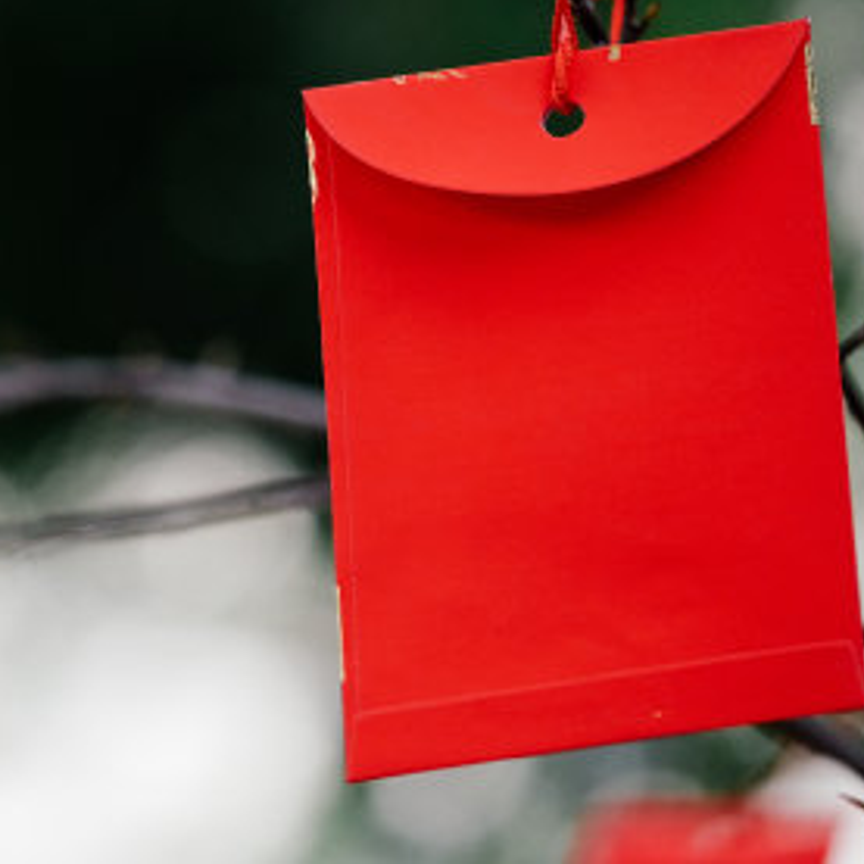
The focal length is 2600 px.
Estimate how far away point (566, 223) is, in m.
0.432
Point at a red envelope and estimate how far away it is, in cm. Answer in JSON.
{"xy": [584, 403], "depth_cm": 43.0}
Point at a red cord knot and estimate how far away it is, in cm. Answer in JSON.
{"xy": [563, 7], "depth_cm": 42.6}
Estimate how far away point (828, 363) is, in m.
0.428
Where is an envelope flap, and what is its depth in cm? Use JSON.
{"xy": [509, 113], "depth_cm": 43.2}
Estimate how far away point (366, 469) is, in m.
0.435
